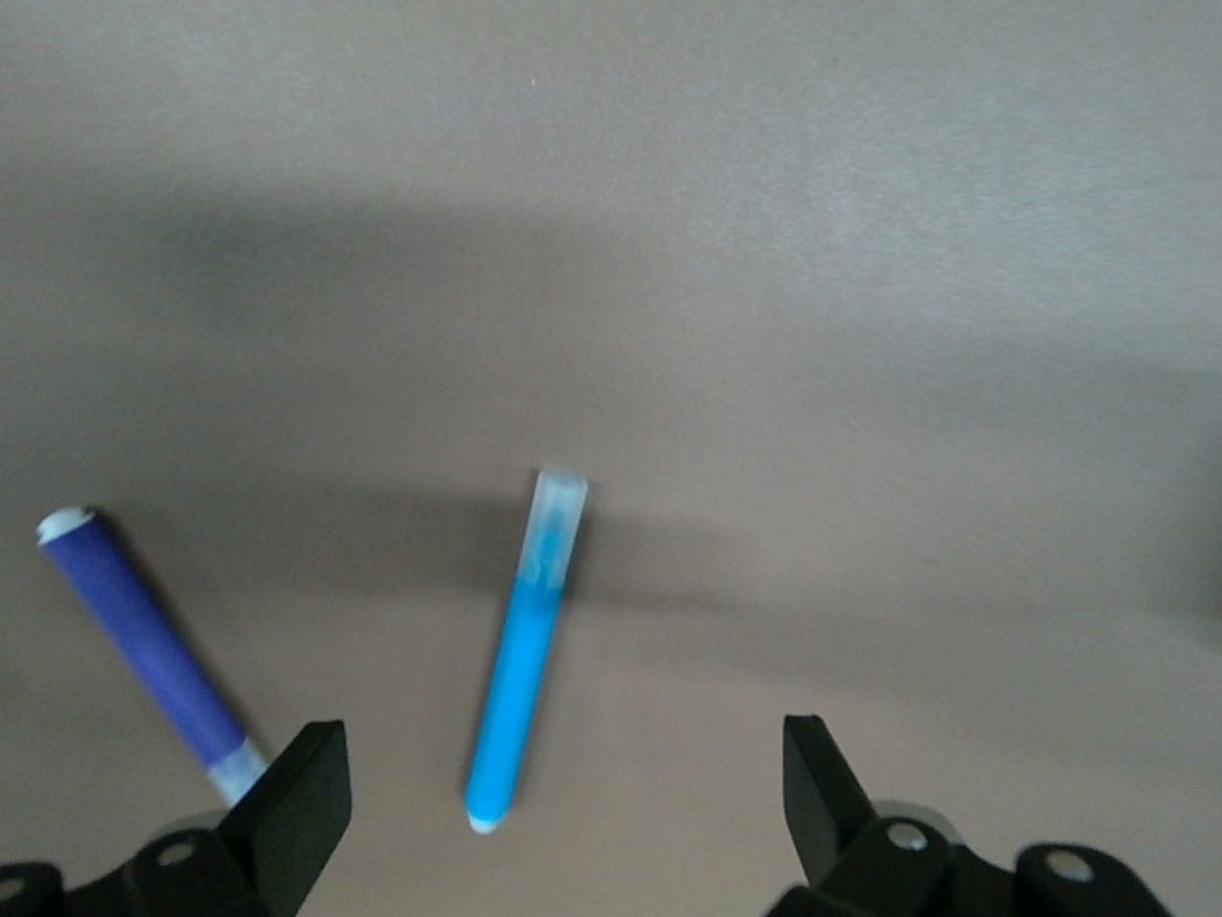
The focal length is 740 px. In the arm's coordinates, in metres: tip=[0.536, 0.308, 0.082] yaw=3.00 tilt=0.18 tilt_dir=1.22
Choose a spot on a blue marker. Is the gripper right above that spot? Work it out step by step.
Blue marker: pixel (558, 505)
Spot straight below the gripper: (589, 573)
Gap right in the picture ~ -0.009 m
Gap up in the picture ~ 0.025 m
Picture right, in the arm's axes = (cos(yaw), sin(yaw)) = (cos(3.00), sin(3.00)) = (-0.990, 0.141)
Picture up, in the arm's axes = (-sin(yaw), cos(yaw)) = (-0.141, -0.990)
Move = gap right * picture right + gap up * picture up = -0.009 * (-0.990, 0.141) + 0.025 * (-0.141, -0.990) = (0.005, -0.026) m
New position = tip + move = (0.536, 0.308) + (0.005, -0.026) = (0.541, 0.282) m
Length of the move = sqrt(0.005**2 + (-0.026)**2) = 0.026 m
Lined up (within 0.02 m)? 0.026 >= 0.02, so no
